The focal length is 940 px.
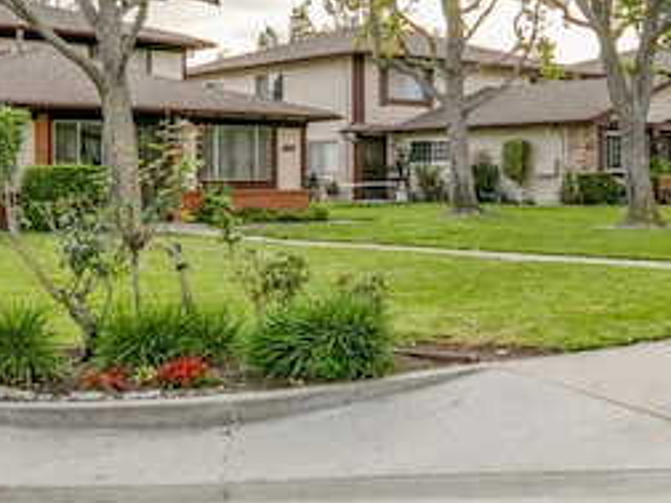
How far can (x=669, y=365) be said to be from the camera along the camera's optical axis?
6666 mm

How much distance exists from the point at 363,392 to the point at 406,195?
29151 mm

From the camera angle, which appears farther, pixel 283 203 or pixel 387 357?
pixel 283 203

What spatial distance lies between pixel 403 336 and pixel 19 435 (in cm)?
321

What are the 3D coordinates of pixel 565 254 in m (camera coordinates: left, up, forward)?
(-3.51, -0.02, 14.50)

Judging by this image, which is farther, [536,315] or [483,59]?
[483,59]

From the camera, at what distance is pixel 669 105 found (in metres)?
32.4

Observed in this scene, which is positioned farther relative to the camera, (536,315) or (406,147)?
(406,147)

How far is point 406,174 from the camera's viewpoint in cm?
3522

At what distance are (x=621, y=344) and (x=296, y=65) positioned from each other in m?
31.1

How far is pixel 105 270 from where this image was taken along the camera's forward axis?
6376 mm

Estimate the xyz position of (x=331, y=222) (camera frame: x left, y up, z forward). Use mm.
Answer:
(113, 758, 23284)

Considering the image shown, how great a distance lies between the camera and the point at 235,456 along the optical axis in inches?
204

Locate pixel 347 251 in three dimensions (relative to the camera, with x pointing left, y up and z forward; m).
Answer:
(-0.18, 0.02, 15.34)

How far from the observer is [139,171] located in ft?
21.3

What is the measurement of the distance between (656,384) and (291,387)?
2.34 m

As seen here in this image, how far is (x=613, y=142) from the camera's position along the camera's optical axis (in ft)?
103

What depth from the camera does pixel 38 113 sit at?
21.3 m

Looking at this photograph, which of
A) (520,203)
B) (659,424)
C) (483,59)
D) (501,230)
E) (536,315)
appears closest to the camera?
(659,424)

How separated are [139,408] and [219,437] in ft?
1.77

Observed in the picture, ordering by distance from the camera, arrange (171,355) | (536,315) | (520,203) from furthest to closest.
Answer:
(520,203), (536,315), (171,355)

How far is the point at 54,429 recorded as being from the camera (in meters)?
5.69

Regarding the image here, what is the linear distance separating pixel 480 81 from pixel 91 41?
17.0 metres
